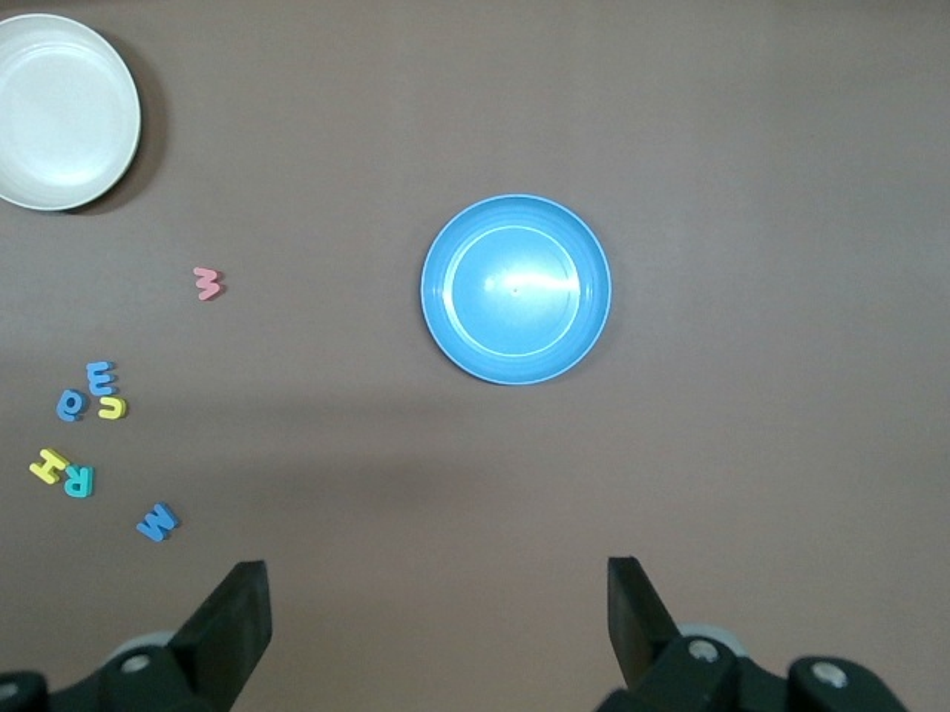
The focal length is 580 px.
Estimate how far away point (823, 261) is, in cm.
61.1
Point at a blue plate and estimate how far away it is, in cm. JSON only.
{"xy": [515, 273], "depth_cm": 61.2}
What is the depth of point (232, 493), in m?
0.636
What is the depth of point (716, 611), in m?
0.632
